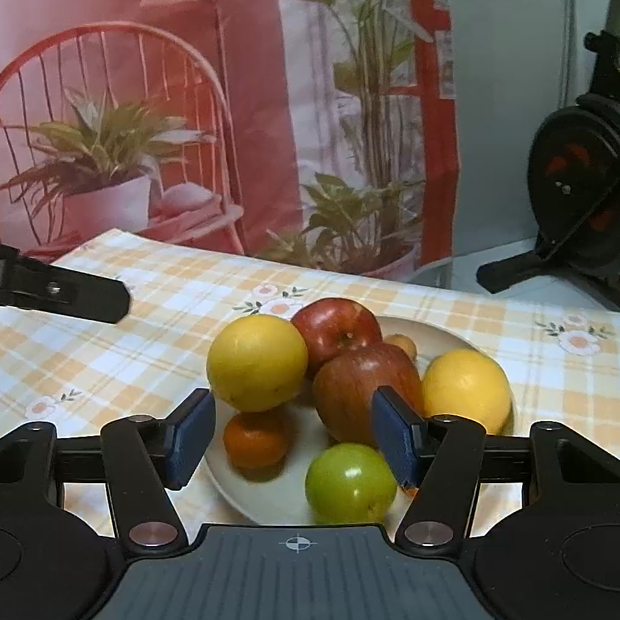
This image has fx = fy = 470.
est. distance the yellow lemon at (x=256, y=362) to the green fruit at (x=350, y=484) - 8.4 centimeters
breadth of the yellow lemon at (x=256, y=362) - 5.8 centimeters
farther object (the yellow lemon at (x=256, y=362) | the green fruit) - the yellow lemon
